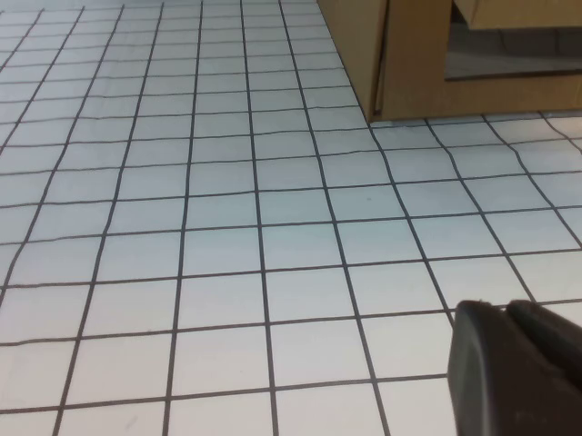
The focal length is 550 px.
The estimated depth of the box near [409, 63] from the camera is 0.41 m.
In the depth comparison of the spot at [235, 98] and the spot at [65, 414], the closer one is the spot at [65, 414].
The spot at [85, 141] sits 0.43 m from the camera.
